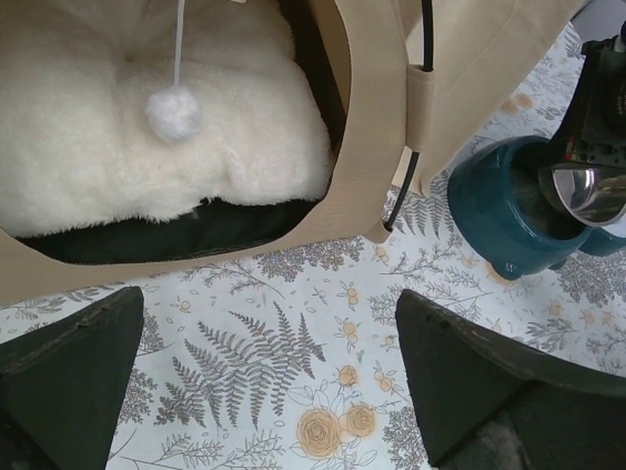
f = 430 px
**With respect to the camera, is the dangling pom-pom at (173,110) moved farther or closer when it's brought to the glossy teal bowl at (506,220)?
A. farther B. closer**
A. farther

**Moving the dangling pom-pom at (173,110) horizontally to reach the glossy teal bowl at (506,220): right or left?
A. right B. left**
A. right

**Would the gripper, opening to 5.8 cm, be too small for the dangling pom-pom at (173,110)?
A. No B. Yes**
A. No

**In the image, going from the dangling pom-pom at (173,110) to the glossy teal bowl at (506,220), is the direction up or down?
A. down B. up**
A. down

